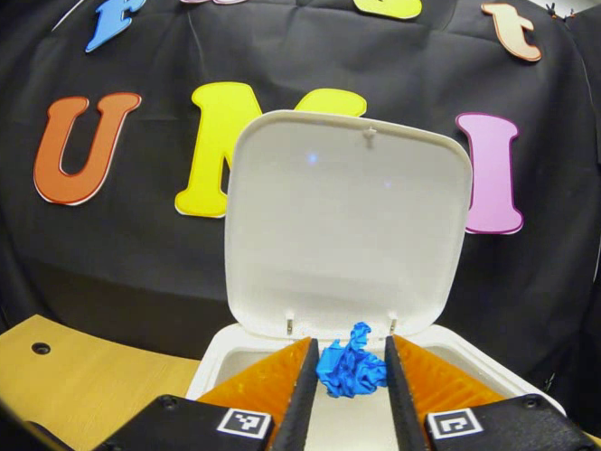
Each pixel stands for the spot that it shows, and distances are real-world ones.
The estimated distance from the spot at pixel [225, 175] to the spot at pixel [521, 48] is 827 millimetres.
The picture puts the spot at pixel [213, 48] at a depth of 499 millimetres.
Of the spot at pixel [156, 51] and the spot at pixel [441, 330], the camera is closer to the spot at pixel [441, 330].
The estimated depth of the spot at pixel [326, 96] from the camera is 508 millimetres.
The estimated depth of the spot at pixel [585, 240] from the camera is 462 millimetres.
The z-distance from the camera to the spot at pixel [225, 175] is 515 millimetres.
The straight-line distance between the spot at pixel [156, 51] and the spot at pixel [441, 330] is 771 millimetres.
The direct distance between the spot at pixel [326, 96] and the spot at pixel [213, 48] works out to 291 millimetres.
